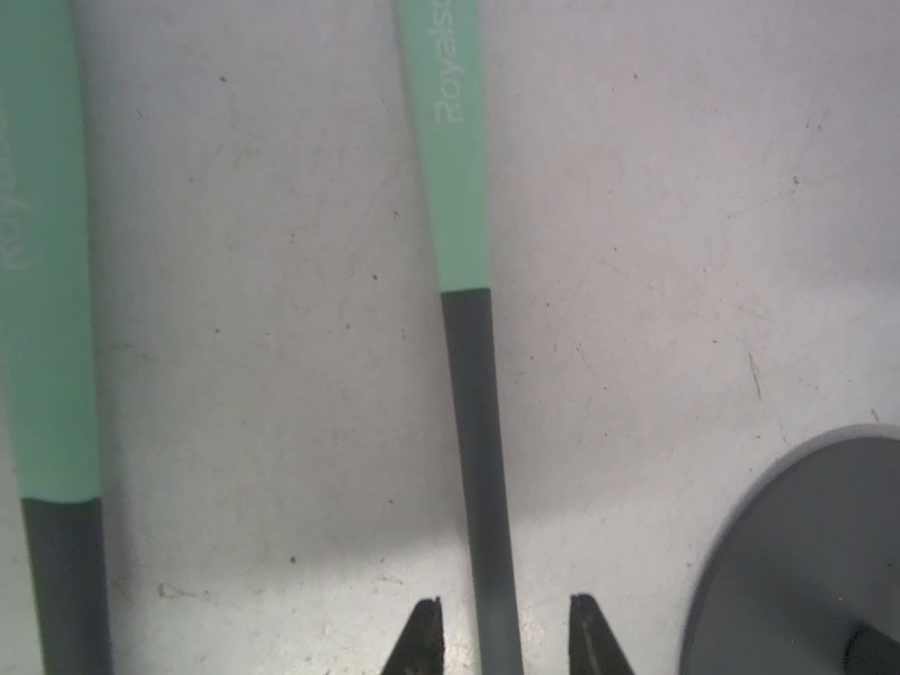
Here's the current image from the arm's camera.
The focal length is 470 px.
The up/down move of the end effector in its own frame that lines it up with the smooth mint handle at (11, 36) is 0.098 m up.
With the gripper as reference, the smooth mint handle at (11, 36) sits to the left.
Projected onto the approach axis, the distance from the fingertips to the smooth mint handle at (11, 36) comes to 0.042 m.
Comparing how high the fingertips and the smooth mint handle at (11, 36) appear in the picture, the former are lower.
